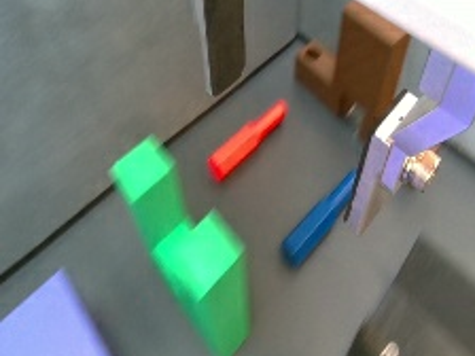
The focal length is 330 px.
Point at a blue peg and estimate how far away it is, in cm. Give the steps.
Location: (323, 221)
Opposite edges: (312, 208), (332, 226)
Apparent span = √((332 − 312)² + (226 − 208)²) = 27 px
Actual span ≈ 2.4 cm
Depth = focal length × actual span / apparent span = 330 × 2.4 / 27 = 29.3 cm
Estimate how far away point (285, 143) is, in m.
0.37
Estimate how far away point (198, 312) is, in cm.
21.3
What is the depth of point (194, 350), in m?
0.27
